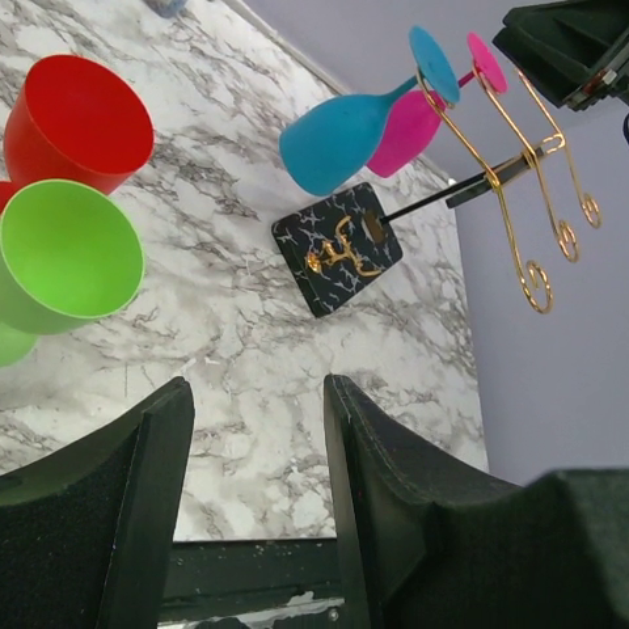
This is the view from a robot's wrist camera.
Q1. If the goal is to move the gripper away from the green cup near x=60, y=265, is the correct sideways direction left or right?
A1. Right.

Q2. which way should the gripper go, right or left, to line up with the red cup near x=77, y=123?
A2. Left.

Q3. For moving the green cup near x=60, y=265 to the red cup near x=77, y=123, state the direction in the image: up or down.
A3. Up.

